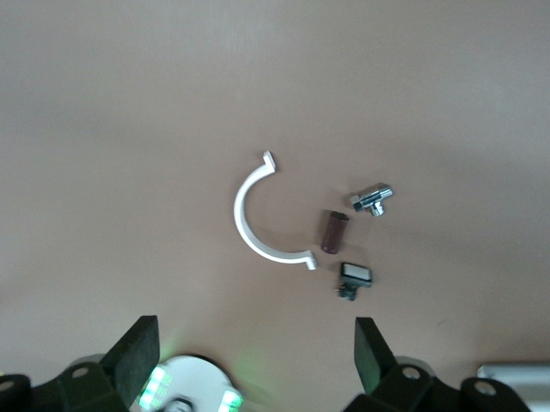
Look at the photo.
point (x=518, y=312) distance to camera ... 21.3 inches.
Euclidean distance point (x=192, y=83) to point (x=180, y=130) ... 2.8 inches.
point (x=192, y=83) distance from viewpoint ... 18.8 inches.
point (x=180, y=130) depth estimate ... 19.8 inches.
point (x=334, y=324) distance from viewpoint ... 23.6 inches.
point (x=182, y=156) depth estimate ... 20.5 inches.
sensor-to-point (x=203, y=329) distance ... 25.4 inches.
